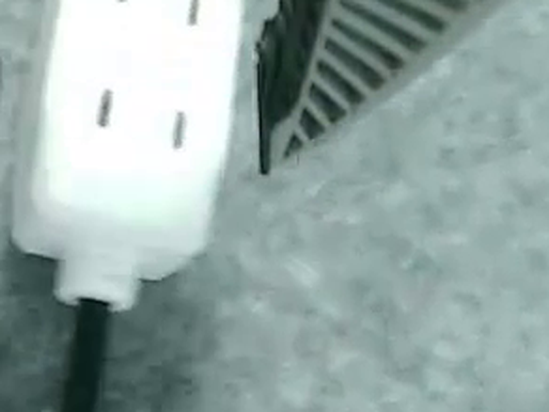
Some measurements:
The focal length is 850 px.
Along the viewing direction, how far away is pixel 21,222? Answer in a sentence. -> That's 5.1 inches.
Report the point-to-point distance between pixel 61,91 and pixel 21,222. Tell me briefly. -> approx 0.8 inches
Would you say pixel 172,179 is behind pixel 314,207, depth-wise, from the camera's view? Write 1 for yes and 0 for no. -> 0
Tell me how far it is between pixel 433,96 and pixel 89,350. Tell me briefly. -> Looks like 3.8 inches.
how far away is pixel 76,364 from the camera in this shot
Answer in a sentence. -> That's 5.1 inches.
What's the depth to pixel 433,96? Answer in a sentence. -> It's about 7.4 inches away.
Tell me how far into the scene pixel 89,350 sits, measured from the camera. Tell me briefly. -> 5.1 inches, roughly.
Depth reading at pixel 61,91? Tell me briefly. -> Estimated at 5.0 inches.
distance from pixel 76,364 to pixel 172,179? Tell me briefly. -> Looks like 1.3 inches.
